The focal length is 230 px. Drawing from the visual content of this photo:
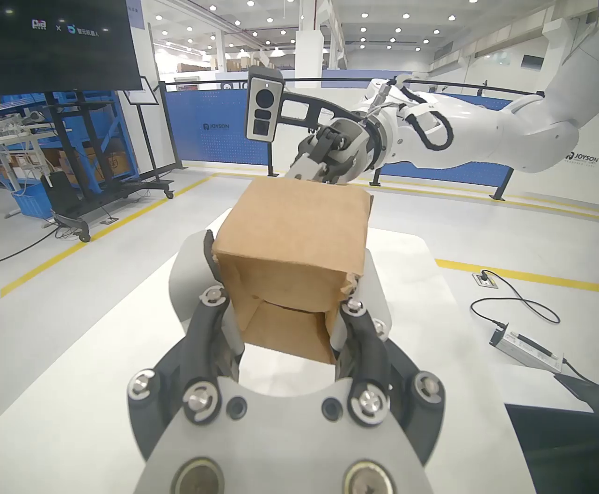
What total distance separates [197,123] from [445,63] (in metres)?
5.978

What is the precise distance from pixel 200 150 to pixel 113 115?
1.128 m

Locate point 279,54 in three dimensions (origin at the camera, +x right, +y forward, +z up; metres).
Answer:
(-0.132, 4.453, 4.078)

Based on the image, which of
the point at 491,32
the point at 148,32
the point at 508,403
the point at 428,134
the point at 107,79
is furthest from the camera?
the point at 491,32

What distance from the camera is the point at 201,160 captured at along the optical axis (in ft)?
10.940

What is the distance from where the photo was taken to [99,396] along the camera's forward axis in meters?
0.253

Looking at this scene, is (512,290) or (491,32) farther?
(491,32)

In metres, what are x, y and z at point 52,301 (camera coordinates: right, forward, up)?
(-1.295, 1.153, -0.279)

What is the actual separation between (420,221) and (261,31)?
5.240 meters

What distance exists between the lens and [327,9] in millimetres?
3858

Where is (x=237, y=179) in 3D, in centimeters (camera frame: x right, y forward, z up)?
(-65.1, 301.9, 97.1)

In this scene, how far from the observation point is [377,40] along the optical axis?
499.6cm

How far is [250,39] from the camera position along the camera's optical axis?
4.516 metres

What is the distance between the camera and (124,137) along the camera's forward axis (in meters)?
2.461

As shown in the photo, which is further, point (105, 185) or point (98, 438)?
point (105, 185)

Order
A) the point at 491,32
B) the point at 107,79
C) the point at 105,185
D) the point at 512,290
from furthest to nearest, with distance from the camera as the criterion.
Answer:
the point at 491,32 → the point at 105,185 → the point at 107,79 → the point at 512,290

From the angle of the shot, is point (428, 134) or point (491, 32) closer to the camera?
point (428, 134)

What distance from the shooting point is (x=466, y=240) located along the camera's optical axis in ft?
5.849

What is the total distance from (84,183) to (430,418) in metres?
2.661

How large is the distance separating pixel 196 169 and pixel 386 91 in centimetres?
368.7

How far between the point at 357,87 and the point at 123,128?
2.690 m

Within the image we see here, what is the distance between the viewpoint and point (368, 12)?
14.853 ft

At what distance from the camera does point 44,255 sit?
149.7 centimetres
